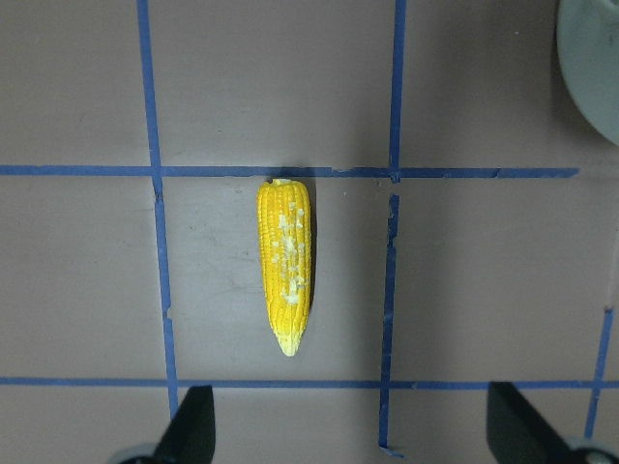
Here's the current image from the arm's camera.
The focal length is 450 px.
quick check: the corn at (x=282, y=200) left or right of the tool tip Left
Looking at this wrist-camera photo, should the end effector go up or down to be pointed right at the corn at (x=282, y=200)? Up
How far does the hand have to reach forward to get level with the corn at (x=282, y=200)? Measure in m. About 0.255 m
